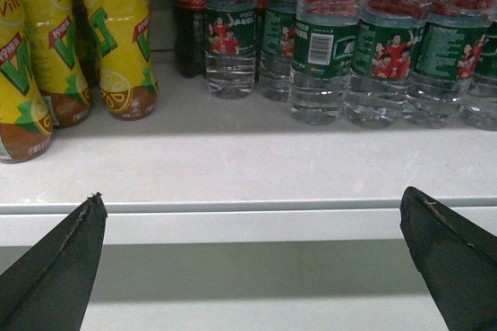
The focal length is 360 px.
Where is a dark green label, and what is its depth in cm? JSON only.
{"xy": [324, 47], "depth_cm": 35.9}
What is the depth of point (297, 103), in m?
0.406
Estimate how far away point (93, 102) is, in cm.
45.4
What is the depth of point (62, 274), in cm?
7.6
